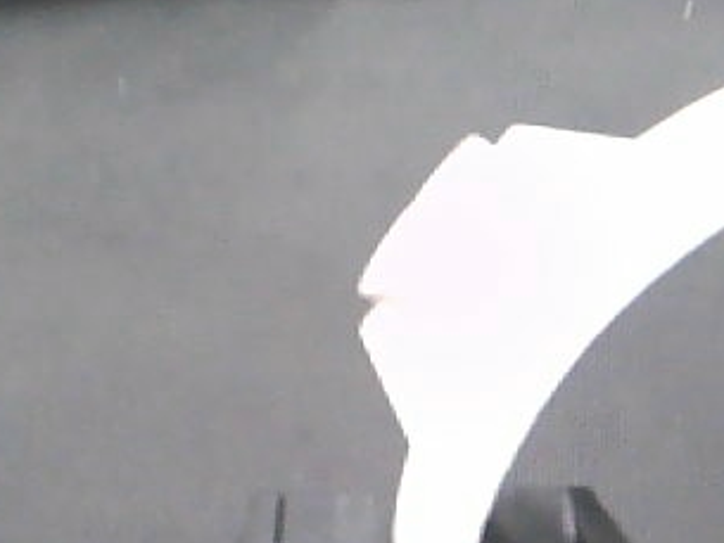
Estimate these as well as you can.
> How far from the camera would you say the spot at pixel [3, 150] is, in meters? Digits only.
0.807
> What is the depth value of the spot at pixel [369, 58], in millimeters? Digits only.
818
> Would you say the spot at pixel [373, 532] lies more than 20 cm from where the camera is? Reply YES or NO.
NO.
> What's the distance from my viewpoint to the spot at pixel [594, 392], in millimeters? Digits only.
516
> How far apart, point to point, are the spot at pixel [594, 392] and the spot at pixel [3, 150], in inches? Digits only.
18.5
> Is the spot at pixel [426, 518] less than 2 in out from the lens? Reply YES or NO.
NO.
